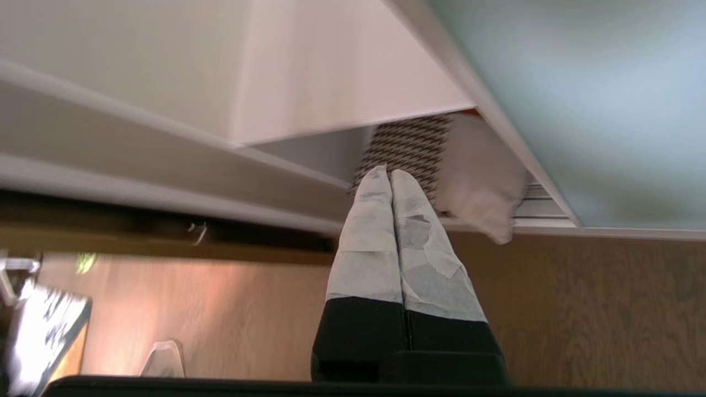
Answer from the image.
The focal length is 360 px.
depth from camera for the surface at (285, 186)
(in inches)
32.6
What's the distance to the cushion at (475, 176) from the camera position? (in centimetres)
72.8
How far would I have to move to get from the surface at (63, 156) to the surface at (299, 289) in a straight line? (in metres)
0.841
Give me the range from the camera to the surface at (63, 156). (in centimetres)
50.6
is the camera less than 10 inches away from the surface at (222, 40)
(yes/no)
no
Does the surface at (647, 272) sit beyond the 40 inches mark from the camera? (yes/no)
no
